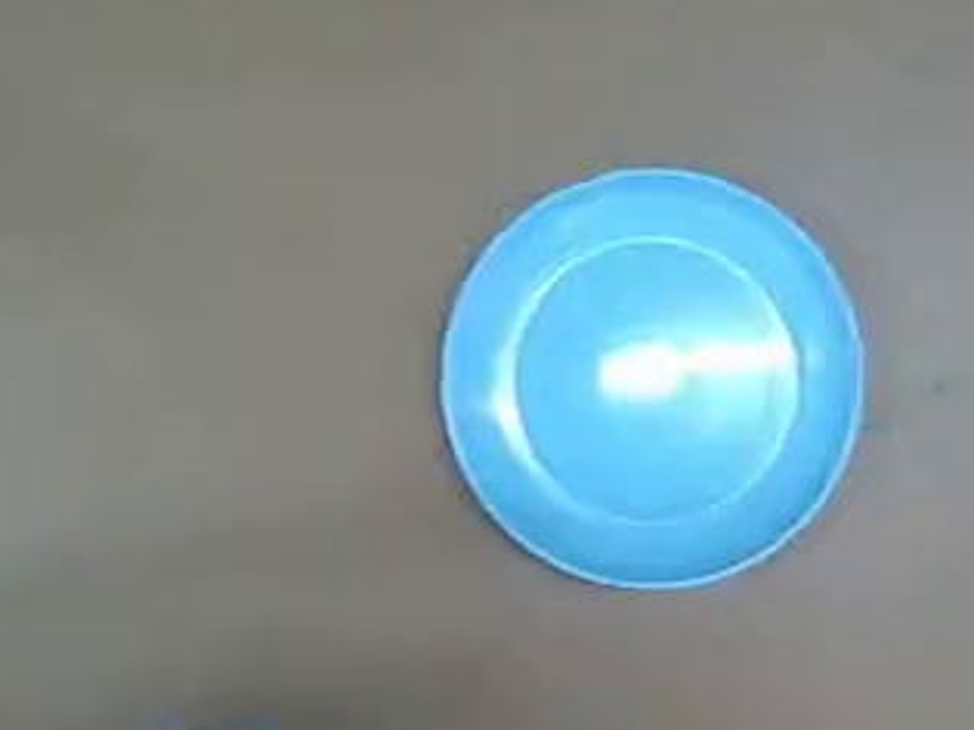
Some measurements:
* **camera-to-plate distance:** 58.0 centimetres
* **breadth of the plate:** 19.7 centimetres
